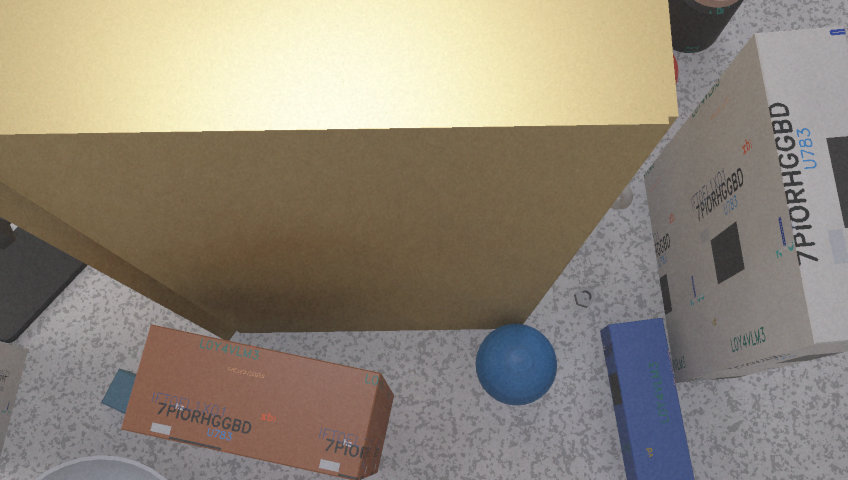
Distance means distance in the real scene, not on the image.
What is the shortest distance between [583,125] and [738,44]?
60.6 centimetres

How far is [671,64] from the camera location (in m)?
0.289

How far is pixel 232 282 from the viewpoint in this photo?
0.534 m

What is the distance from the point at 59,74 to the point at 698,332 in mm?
523

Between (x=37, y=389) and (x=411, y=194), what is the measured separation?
0.528 m

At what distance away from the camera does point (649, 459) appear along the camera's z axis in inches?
27.30

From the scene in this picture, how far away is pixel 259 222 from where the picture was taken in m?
0.397

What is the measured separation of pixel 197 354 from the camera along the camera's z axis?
535 millimetres

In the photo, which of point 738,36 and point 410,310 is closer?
point 410,310

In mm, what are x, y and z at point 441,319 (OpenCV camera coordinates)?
(14, 64, 696)

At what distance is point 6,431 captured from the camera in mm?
736

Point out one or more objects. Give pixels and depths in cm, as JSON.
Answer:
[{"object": "box", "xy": [758, 212], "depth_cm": 53.8}, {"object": "ball", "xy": [516, 364], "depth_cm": 68.3}]

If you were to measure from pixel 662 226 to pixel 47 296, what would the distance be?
1.754 feet

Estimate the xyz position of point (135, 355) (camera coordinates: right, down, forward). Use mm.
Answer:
(-249, 100, 753)

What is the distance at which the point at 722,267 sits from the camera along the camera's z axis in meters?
0.608

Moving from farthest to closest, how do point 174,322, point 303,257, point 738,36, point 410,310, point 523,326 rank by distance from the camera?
point 738,36, point 174,322, point 523,326, point 410,310, point 303,257

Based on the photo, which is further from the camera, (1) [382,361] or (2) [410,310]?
(1) [382,361]

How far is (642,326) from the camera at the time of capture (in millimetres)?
719
